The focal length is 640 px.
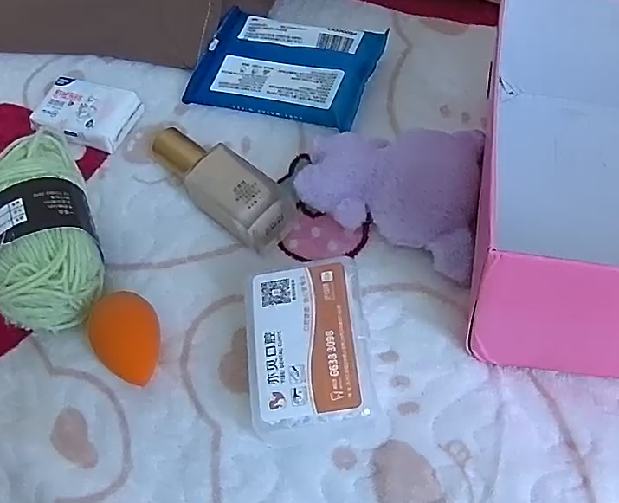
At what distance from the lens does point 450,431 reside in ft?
0.98

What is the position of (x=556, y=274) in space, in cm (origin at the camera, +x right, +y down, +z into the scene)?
(9.4, 0.7, 23.4)

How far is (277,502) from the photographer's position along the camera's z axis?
0.29 m

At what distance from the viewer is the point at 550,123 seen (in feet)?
1.31

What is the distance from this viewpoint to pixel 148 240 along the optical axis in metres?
0.39

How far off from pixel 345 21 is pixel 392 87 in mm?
79

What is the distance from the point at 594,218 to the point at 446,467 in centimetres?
17.6

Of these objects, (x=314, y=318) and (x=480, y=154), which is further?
(x=480, y=154)

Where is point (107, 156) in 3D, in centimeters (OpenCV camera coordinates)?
(-14.2, -7.0, 43.6)

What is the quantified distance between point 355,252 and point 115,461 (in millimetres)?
174

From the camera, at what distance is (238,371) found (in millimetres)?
335

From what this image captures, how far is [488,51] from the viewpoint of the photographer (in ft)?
1.42

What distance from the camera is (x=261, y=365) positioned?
30.3 centimetres

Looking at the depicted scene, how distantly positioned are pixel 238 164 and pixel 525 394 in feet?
0.68

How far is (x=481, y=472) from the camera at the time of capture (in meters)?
0.29

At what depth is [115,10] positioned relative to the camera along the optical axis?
1.491 feet

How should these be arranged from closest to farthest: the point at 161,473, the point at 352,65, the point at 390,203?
the point at 161,473, the point at 390,203, the point at 352,65

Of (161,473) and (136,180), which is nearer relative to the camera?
(161,473)

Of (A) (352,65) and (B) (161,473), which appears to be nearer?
(B) (161,473)

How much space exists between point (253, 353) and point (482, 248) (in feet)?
0.39

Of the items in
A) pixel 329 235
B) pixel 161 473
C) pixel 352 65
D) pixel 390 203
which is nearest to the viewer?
pixel 161 473

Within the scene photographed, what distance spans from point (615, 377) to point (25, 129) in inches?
17.25

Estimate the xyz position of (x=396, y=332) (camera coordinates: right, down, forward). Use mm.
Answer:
(46, 42, 333)
